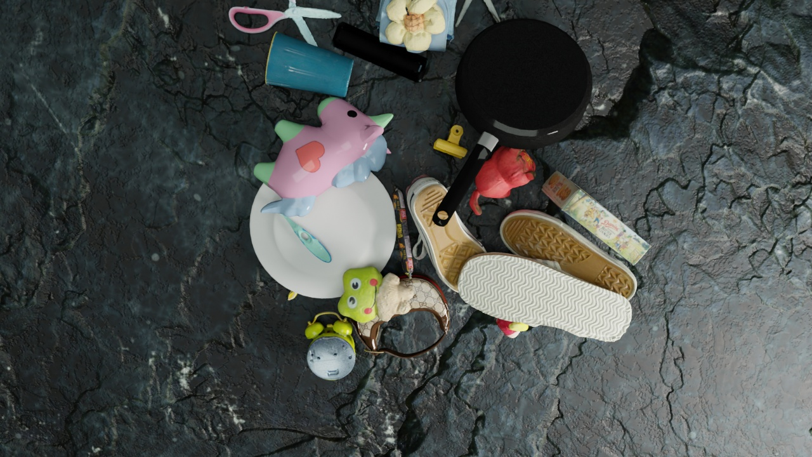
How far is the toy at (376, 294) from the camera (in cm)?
92.7
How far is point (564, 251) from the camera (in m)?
0.921
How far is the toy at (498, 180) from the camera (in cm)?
91.7
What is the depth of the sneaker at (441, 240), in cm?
94.2
